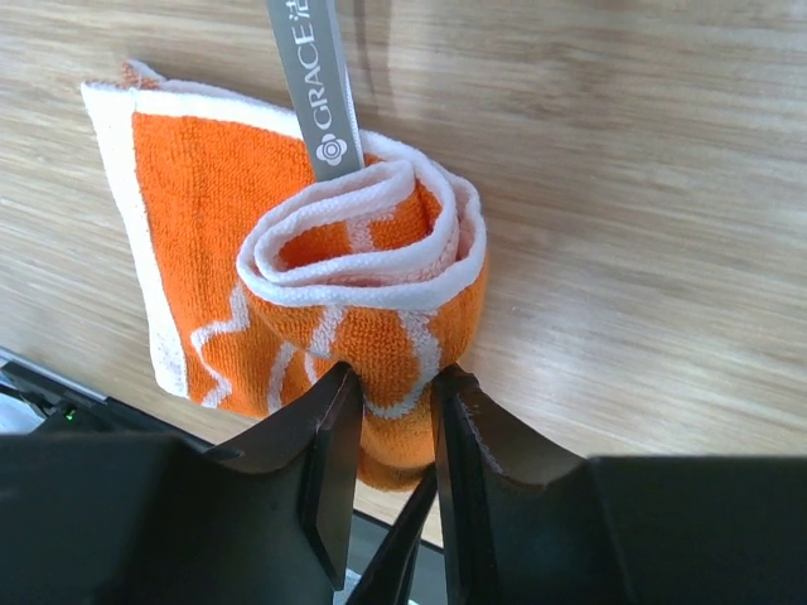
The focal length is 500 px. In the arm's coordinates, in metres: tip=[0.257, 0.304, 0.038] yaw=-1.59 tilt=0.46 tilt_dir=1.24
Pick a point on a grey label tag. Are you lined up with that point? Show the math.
Grey label tag: at (304, 24)
Where the gripper would land: (396, 361)
Error right in the picture: about -0.024 m
Error up in the picture: about 0.088 m
Picture right, in the arm's axes = (cos(yaw), sin(yaw)) = (cos(-1.59), sin(-1.59)) = (-0.019, -1.000)
Picture up, in the arm's axes = (-sin(yaw), cos(yaw)) = (1.000, -0.019)
Move = error right * picture right + error up * picture up = -0.024 * (-0.019, -1.000) + 0.088 * (1.000, -0.019) = (0.088, 0.022) m
Target = tip + move = (0.257, 0.304) + (0.088, 0.022) = (0.345, 0.326) m
Distance to move = sqrt(0.088^2 + 0.022^2) = 0.091 m
Lined up (within 0.02 m)? 0.091 >= 0.02, so no
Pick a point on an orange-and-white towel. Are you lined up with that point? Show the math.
Orange-and-white towel: at (275, 274)
Where the gripper would land: (396, 361)
Error right in the picture: about -0.023 m
Error up in the picture: about 0.039 m
Picture right, in the arm's axes = (cos(yaw), sin(yaw)) = (cos(-1.59), sin(-1.59)) = (-0.019, -1.000)
Picture up, in the arm's axes = (-sin(yaw), cos(yaw)) = (1.000, -0.019)
Move = error right * picture right + error up * picture up = -0.023 * (-0.019, -1.000) + 0.039 * (1.000, -0.019) = (0.039, 0.022) m
Target = tip + move = (0.257, 0.304) + (0.039, 0.022) = (0.296, 0.326) m
Distance to move = sqrt(0.039^2 + 0.022^2) = 0.045 m
Lined up (within 0.02 m)? 0.045 >= 0.02, so no
